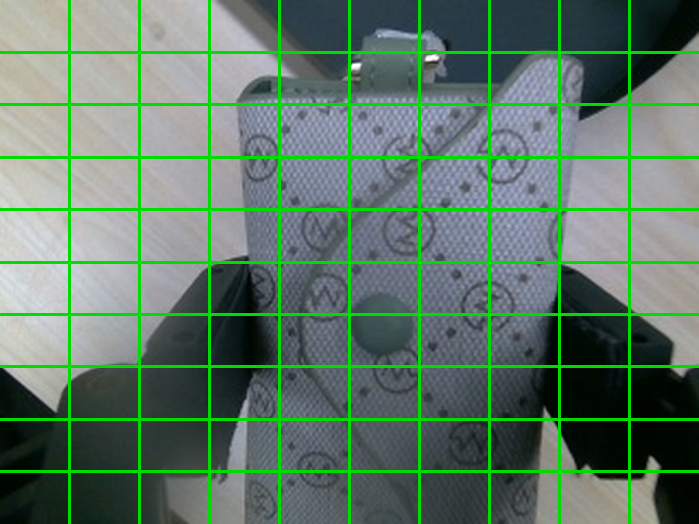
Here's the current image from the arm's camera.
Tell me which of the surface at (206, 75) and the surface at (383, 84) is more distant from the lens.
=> surface at (206, 75)
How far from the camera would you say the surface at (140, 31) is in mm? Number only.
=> 176
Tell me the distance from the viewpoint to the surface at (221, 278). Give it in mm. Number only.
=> 84
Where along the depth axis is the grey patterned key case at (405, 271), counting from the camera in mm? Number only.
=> 74
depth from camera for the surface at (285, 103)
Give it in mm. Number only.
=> 72
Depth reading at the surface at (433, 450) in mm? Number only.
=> 80
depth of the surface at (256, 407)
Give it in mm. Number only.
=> 86
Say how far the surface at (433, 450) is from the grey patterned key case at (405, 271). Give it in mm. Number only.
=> 31
